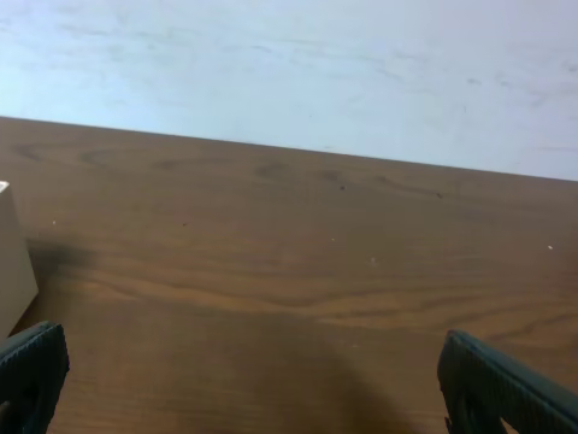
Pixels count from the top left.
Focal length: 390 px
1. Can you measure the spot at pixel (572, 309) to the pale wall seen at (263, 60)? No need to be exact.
441 mm
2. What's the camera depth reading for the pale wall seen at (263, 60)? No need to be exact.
About 527 mm from the camera.
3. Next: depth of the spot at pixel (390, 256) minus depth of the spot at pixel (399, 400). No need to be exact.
138 mm, approximately.
